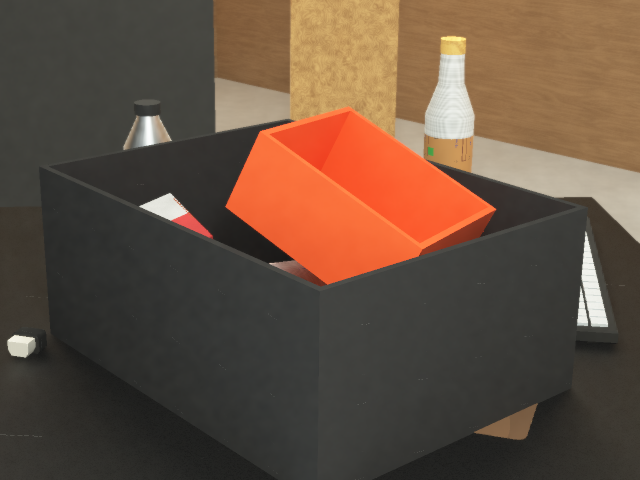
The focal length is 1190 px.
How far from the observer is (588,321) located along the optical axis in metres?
1.169

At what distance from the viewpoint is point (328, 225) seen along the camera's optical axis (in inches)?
36.69

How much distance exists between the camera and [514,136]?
4.210 metres

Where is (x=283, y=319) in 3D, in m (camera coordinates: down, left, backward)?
(0.058, 0.026, -0.861)

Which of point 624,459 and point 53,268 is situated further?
point 53,268

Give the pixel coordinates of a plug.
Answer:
(27, 341)

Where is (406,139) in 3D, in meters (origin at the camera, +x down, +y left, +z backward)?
(-0.361, -0.311, -4.269)

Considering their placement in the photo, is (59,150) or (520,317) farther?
(59,150)

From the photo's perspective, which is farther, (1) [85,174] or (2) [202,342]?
(1) [85,174]

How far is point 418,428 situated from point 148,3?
1.520 m

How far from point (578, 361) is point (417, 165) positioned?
0.251 meters

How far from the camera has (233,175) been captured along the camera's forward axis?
4.113 ft

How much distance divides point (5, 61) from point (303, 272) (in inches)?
57.28

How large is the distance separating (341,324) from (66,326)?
1.268ft

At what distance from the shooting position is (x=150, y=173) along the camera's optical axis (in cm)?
118.3

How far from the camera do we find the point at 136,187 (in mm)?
1176

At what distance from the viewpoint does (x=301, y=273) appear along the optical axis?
1.003 m

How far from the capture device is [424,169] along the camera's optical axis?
1035mm
